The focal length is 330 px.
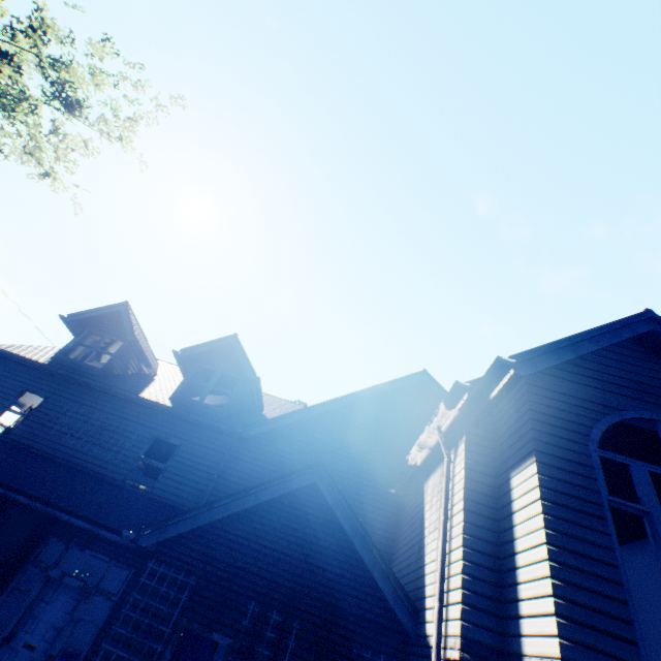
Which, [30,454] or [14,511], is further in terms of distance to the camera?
[30,454]

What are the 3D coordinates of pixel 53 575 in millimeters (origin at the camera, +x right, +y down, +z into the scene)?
(-6706, 5932, 7992)

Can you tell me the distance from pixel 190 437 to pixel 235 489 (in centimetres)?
230

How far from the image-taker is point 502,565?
459 cm

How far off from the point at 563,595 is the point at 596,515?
1.13m

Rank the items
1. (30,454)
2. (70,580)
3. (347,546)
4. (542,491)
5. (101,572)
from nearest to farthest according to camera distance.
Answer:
(542,491), (347,546), (70,580), (30,454), (101,572)

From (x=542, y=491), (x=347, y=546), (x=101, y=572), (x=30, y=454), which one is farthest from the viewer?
(x=101, y=572)

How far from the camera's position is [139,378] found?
13.3m

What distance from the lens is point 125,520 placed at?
26.5 feet

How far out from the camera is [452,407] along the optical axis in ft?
20.4

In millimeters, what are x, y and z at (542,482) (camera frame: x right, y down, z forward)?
(2779, 1995, 4328)

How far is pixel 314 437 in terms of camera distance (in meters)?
10.9

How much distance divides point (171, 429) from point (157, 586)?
5.23m

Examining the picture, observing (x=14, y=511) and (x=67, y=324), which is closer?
(x=14, y=511)

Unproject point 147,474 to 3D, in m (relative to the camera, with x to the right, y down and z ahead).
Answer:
(-10.30, 8.09, 18.56)

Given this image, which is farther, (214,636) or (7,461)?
(7,461)

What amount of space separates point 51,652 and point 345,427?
28.1ft

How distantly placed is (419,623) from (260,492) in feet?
11.8

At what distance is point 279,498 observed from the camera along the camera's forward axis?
7293mm

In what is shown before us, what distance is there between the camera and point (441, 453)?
702 centimetres

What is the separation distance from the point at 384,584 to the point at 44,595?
8.15 metres

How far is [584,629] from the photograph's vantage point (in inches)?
132

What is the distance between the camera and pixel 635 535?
7484 millimetres
